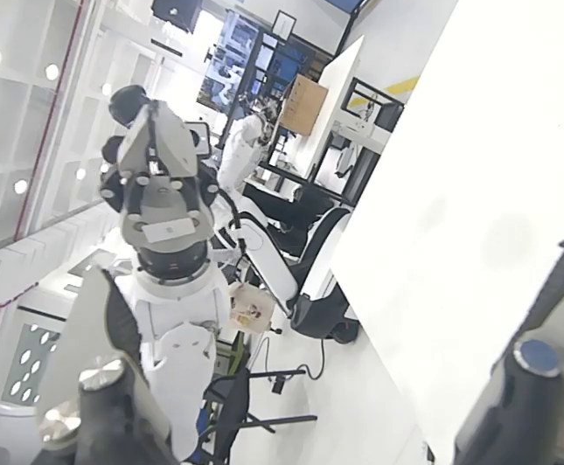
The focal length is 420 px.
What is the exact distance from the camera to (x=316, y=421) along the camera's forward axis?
2242 mm

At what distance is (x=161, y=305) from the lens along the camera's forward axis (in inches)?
15.69

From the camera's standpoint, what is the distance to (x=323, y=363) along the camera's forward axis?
7.970 ft

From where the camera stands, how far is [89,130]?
6.048m

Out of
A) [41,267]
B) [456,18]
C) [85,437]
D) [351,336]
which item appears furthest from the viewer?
[41,267]

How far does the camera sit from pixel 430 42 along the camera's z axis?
2.468 metres

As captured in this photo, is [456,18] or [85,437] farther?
[456,18]

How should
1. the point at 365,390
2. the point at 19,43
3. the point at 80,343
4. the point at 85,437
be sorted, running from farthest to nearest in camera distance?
the point at 19,43
the point at 365,390
the point at 80,343
the point at 85,437

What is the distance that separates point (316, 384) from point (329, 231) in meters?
1.026

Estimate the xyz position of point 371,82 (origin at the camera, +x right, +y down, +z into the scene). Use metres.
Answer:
(0.852, -1.319, 3.485)

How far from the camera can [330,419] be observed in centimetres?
207.5

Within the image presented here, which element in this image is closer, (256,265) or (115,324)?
(115,324)

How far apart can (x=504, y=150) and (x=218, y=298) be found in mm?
324

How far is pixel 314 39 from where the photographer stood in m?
5.074

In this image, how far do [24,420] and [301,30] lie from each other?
17.515ft

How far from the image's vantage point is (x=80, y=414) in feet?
0.262

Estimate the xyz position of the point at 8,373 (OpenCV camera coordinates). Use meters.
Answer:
(-3.486, 1.868, 5.463)

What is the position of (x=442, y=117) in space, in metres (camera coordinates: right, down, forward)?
(0.220, -0.150, 0.504)

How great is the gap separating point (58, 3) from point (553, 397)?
6361mm

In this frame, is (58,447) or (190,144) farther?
(190,144)

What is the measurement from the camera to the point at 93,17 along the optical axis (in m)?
5.394

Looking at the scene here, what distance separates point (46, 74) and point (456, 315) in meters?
6.194
